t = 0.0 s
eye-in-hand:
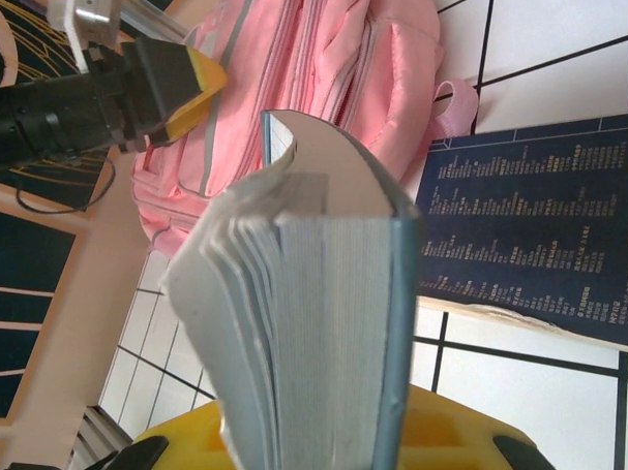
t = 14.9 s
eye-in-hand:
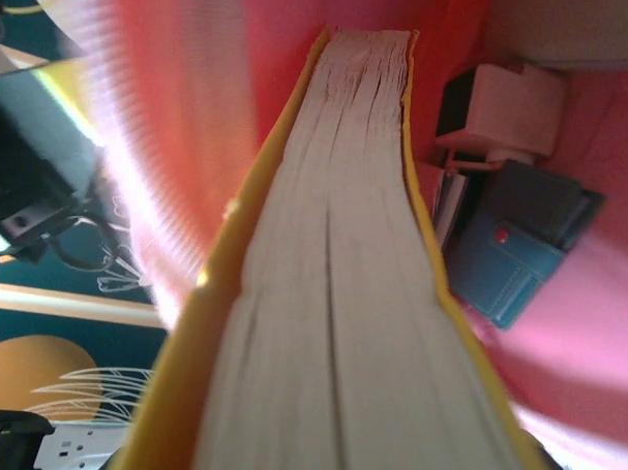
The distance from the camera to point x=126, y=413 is 74.1 centimetres.
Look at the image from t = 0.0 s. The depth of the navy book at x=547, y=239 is 23.1 centimetres.
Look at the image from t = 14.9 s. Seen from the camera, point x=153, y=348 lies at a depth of 73.1 centimetres.
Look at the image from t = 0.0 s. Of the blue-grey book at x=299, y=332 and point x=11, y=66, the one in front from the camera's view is the blue-grey book at x=299, y=332.
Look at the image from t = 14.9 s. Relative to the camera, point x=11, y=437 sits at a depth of 40.9 centimetres.
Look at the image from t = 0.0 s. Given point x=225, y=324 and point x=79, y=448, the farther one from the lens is point x=79, y=448.
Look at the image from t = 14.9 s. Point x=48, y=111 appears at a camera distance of 16.4 centimetres.
